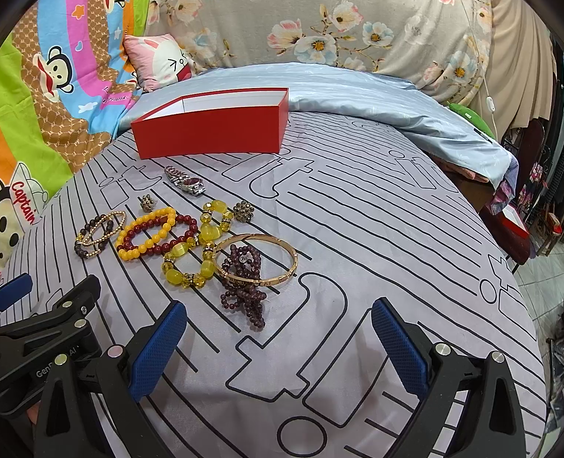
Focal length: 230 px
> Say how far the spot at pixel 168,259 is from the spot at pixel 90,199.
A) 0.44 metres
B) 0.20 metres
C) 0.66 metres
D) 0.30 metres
B) 0.20 metres
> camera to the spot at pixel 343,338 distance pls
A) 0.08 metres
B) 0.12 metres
B) 0.12 metres
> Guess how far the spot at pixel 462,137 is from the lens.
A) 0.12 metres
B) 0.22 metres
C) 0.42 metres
C) 0.42 metres
